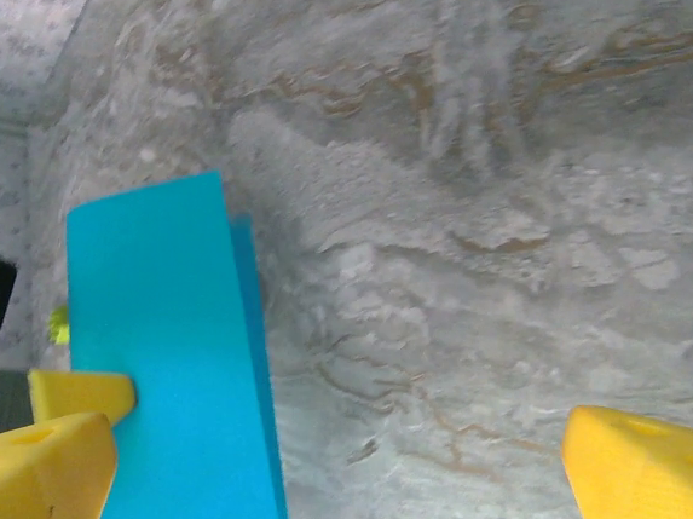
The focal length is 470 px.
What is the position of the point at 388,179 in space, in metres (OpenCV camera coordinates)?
(0.020, -0.037, 0.221)

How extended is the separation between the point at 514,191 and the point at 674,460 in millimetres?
123

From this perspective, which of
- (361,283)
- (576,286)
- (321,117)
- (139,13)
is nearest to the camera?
(576,286)

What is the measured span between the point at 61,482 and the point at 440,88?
189 mm

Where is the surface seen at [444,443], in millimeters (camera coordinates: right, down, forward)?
(40, 76, 197)

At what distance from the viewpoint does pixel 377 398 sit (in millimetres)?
222

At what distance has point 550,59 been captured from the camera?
6.69 inches

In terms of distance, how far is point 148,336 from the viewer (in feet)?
0.699

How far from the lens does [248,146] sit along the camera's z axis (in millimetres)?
304

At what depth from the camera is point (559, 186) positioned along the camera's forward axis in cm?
16.7

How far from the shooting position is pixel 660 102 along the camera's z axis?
0.146 meters

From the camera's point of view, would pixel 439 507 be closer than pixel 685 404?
No

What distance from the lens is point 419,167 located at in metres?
0.209

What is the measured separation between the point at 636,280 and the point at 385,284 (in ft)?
0.336

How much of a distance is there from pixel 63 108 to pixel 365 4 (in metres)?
0.548

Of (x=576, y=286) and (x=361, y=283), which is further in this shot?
(x=361, y=283)

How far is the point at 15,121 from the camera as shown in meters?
0.776

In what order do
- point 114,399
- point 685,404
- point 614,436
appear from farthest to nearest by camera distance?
point 114,399 → point 685,404 → point 614,436

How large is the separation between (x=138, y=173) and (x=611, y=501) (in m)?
0.438

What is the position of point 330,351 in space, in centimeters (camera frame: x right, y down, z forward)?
(-0.8, 4.8, 24.5)

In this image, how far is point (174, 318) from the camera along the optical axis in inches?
8.28

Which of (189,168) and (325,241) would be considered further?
(189,168)

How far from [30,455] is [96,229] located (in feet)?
0.615
